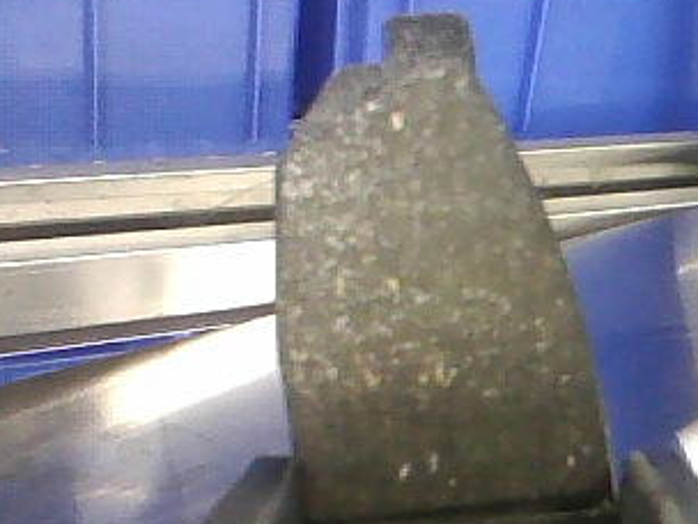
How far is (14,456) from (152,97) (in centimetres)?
26.6

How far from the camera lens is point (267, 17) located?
727mm

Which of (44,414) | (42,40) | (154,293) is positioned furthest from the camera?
(42,40)

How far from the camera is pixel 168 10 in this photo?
700 mm

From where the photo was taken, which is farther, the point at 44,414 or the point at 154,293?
the point at 154,293

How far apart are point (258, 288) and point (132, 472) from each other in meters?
0.162

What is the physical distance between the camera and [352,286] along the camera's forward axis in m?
0.116

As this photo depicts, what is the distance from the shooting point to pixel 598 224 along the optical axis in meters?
0.738

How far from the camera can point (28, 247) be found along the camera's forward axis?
1.985 ft

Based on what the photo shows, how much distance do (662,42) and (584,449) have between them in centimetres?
74.0

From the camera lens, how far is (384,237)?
0.384ft

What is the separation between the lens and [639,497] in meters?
0.106

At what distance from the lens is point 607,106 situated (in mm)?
808

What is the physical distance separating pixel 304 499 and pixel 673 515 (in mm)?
36

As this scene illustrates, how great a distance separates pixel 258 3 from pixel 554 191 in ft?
0.755

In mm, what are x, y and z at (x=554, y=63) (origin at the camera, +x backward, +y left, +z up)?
(-774, -142, 138)

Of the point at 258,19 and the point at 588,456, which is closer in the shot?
the point at 588,456

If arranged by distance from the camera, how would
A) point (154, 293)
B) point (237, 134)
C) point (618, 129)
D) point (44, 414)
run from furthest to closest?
point (618, 129) > point (237, 134) > point (154, 293) > point (44, 414)

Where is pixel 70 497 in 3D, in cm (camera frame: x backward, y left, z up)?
(-50.8, 12.0, -10.2)

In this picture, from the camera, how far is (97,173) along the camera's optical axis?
63.8 cm

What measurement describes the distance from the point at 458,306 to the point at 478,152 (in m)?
0.017

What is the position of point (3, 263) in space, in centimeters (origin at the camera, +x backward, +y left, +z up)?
(-59.3, 17.2, 0.0)

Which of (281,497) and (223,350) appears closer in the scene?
(281,497)
